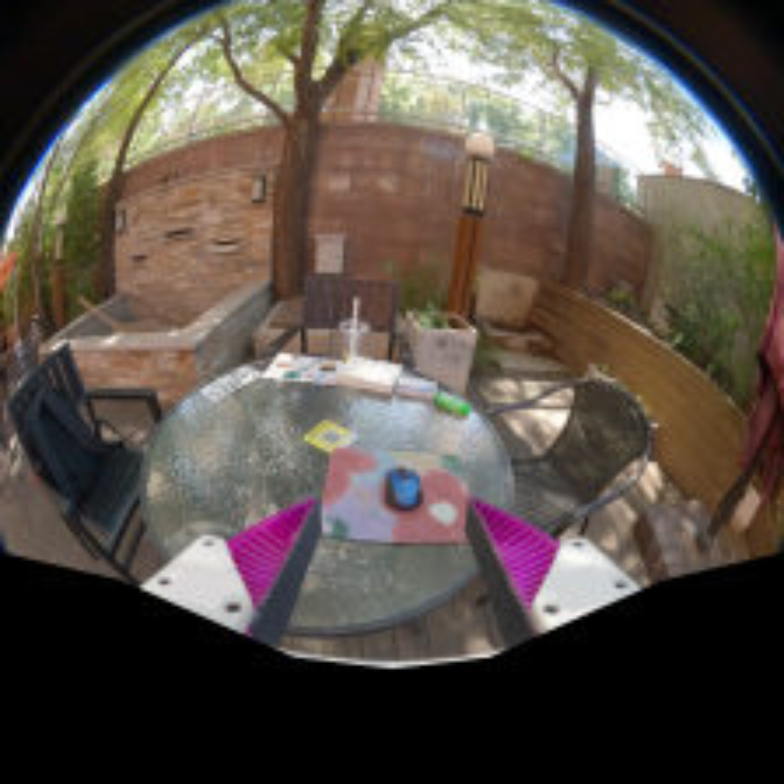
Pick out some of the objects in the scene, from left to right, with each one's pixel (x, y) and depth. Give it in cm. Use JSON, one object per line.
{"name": "white book", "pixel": [285, 365], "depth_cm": 85.5}
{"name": "black metal chair", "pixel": [327, 302], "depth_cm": 145.2}
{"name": "yellow card", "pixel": [327, 435], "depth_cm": 62.2}
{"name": "colorful mouse pad", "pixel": [351, 491], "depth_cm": 50.0}
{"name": "white book", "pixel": [376, 376], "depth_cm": 80.5}
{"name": "blue computer mouse", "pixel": [404, 491], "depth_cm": 47.4}
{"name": "white book", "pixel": [407, 386], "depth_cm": 80.4}
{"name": "white planter", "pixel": [446, 355], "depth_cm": 206.7}
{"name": "lamp post", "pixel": [481, 145], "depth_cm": 171.7}
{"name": "black metal chair", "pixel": [607, 428], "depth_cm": 89.0}

